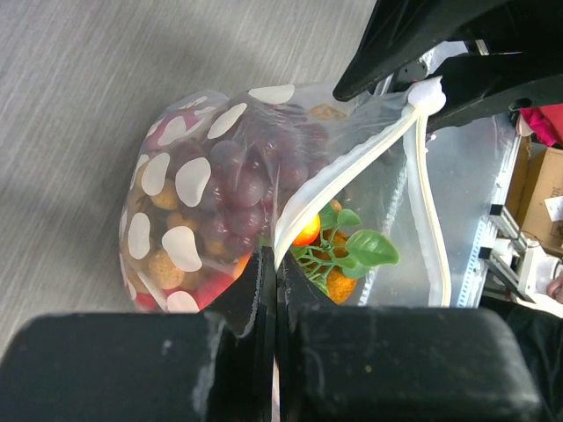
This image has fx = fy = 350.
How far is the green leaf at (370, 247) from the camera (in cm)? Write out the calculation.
True size ≈ 2.9 cm
Edge pixels: (354, 233), (387, 263)
Size in pixels = √((387 - 354)² + (263 - 233)²) = 45 px
Distance from the camera = focal length × true size / size in pixels = 350 × 2.9 / 45 = 22.6 cm
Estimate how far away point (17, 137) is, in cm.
25.4
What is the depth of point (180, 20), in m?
0.325
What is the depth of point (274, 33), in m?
0.395
